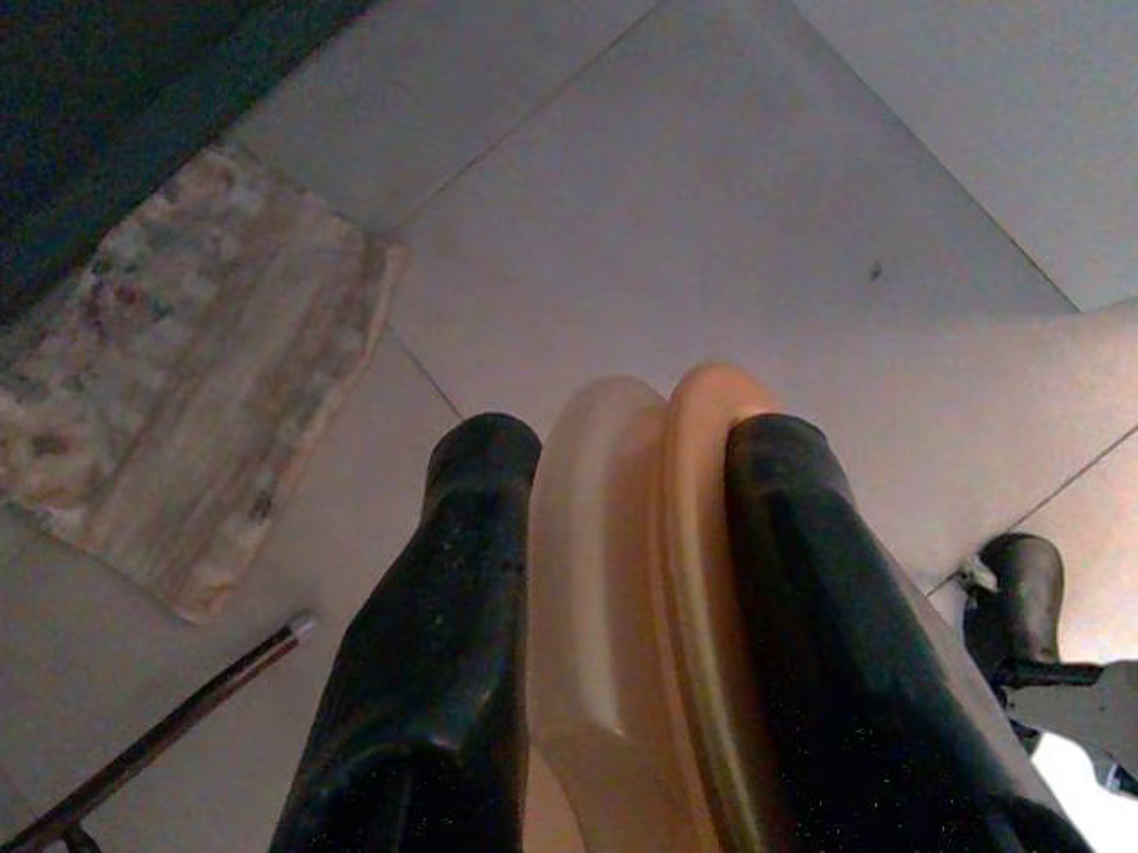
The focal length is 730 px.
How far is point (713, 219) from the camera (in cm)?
59.9
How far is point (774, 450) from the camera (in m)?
0.078
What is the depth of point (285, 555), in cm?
61.2
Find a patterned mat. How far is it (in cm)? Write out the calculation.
Position in the image: (198, 407)
Endpoints: (68, 541), (291, 186)
Span in the image = √((291 − 68)² + (541 − 186)²) = 419 px
True span ≈ 35.8 cm
Depth = focal length × true span ÷ span in the image = 730 × 35.8 ÷ 419 = 62.4 cm
